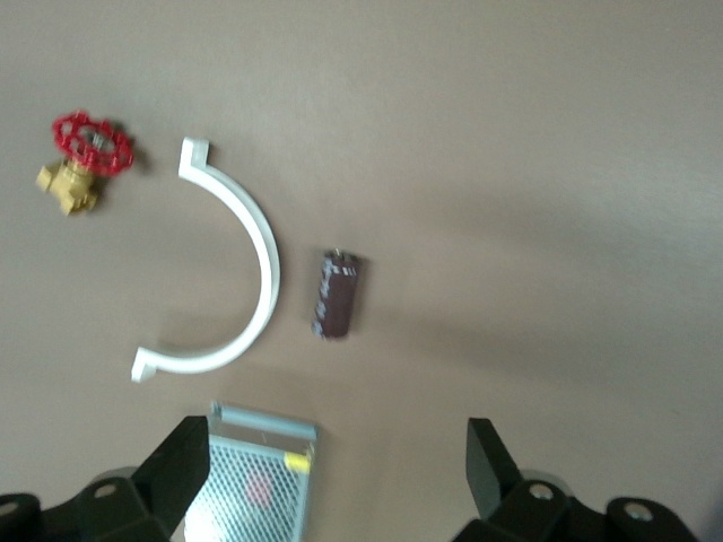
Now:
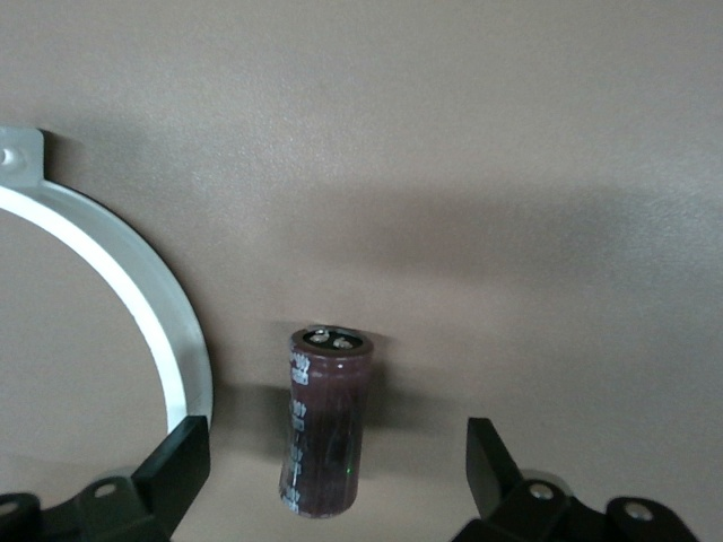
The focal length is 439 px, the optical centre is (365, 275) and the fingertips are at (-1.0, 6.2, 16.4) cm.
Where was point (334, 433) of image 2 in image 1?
[341, 299]
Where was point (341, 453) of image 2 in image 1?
[344, 309]
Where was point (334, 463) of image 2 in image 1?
[340, 313]
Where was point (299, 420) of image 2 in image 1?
[325, 292]
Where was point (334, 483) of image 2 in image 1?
[340, 323]
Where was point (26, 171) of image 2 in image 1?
[202, 161]
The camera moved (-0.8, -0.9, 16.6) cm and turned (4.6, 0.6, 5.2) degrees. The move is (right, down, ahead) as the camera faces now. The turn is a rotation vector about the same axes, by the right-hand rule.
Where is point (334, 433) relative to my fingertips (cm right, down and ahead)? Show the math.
Match in image 1: (341, 299)
Lens distortion: small
With the camera's turn undone = (341, 299) rotated by (-4.6, -0.6, -5.2) degrees = (340, 337)
Disparity in y = 337 − 433 = -96 px
Pixels from centre = 337 − 275 = 62 px
Depth = (focal length × move down − pixels from centre × move ahead) ÷ disparity = (439 × (-0.9) − 62 × 16.6) ÷ (-96) = (-395.1 − 1029.2) ÷ (-96) = -1424.3 ÷ (-96) = 14.8 cm
Right of the camera = (x − centre x) × depth ÷ focal length = (334 − 365) × 14.8 ÷ 439 = -1.0 cm
Down from the camera = (y − centre y) × depth ÷ focal length = (433 − 275) × 14.8 ÷ 439 = 5.3 cm
From the fingertips = (right, down, depth) − fingertips = (-1.0, 5.3, 14.8) − (-1.0, 6.2, 16.4) = (0.0, -0.9, -1.6) cm
Would the fingertips close on that exact spot? maybe
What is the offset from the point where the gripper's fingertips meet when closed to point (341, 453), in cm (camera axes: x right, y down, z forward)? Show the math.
Match in image 1: (344, 309)
Lens distortion: small
With the camera's turn undone = (344, 309) rotated by (-4.6, -0.6, -5.2) degrees = (344, 347)
Disparity in y = 347 − 453 = -106 px
Pixels from centre = 347 − 275 = 72 px
Depth = (focal length × move down − pixels from centre × move ahead) ÷ disparity = (439 × (-0.9) − 72 × 16.6) ÷ (-106) = (-395.1 − 1195.2) ÷ (-106) = -1590.3 ÷ (-106) = 15.0 cm
Right of the camera = (x − centre x) × depth ÷ focal length = (341 − 365) × 15.0 ÷ 439 = -0.8 cm
Down from the camera = (y − centre y) × depth ÷ focal length = (453 − 275) × 15.0 ÷ 439 = 6.1 cm
From the fingertips = (right, down, depth) − fingertips = (-0.8, 6.1, 15.0) − (-1.0, 6.2, 16.4) = (0.2, -0.1, -1.4) cm
Would the fingertips close on that exact spot? yes
